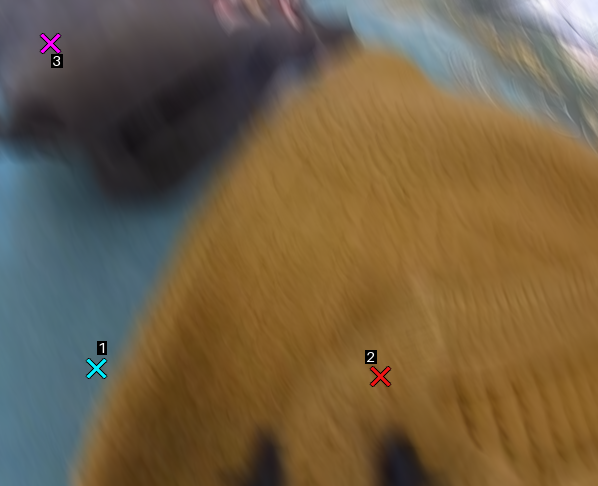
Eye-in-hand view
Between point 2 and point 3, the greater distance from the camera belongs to point 3.
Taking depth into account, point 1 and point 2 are 0.10 m apart.
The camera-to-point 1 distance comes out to 0.13 m.
